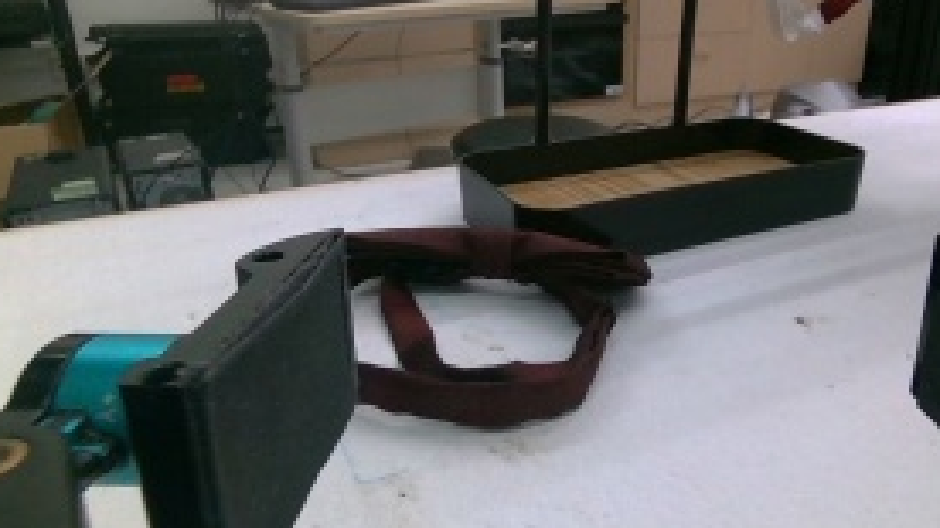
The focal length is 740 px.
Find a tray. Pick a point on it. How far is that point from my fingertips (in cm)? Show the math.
Where the fingertips would meet: at (625, 287), depth ≈ 11.4 cm
Tray: at (645, 209), depth ≈ 32.3 cm
Ahead = object depth - fingertip depth = 32.3 - 11.4 = 20.9 cm
Right of the fingertips ≈ 2.6 cm
Down from the fingertips ≈ -2.0 cm
Total distance = √(ahead² + right² + down²) = √(20.9² + 2.6² + (-2.0)²) = 21.2 cm
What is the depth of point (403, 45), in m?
2.327
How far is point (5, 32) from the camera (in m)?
2.312
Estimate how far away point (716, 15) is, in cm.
276.3
